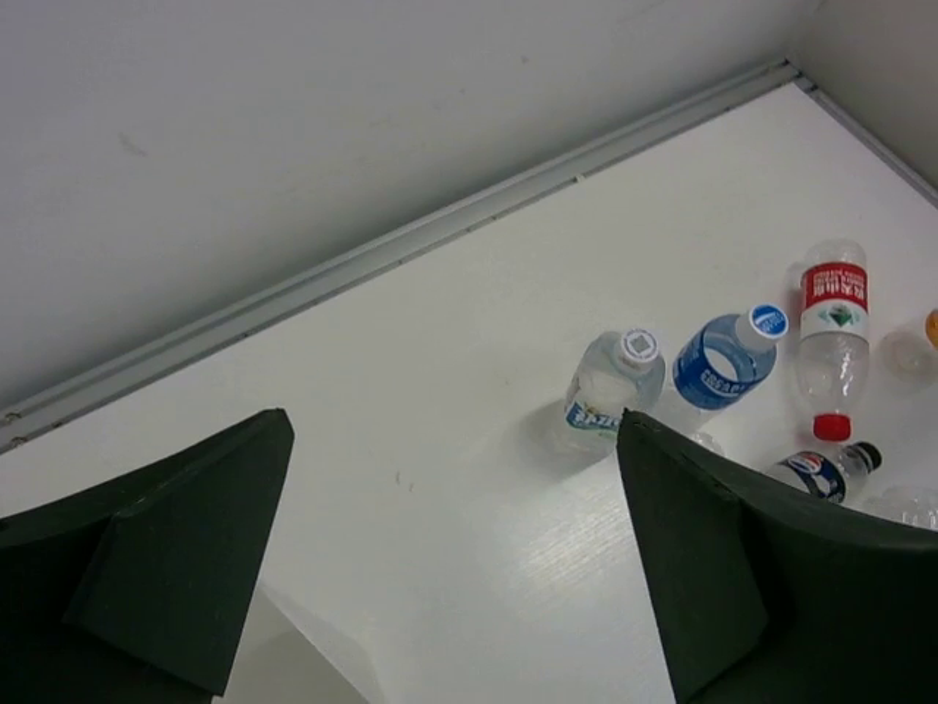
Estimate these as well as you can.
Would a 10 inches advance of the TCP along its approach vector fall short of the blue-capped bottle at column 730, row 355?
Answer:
nope
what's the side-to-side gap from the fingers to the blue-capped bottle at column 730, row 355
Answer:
right: 20.5 centimeters
